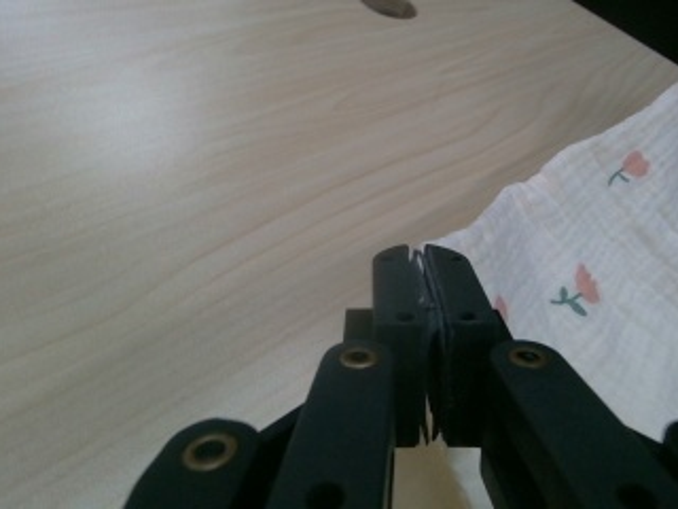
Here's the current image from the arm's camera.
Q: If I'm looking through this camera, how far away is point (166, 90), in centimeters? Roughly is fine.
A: About 24 centimeters
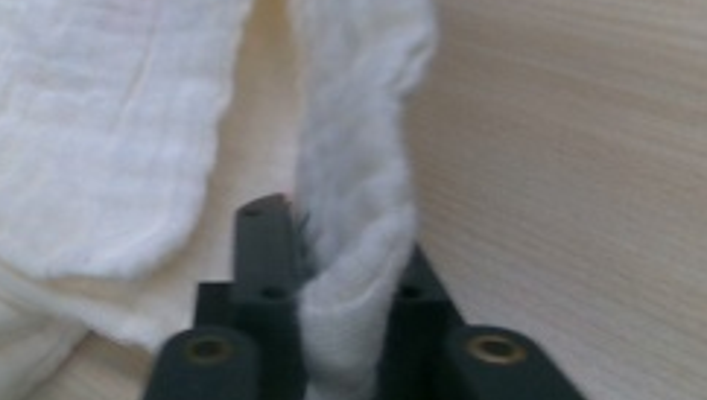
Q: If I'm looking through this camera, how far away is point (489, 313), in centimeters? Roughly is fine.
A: About 12 centimeters
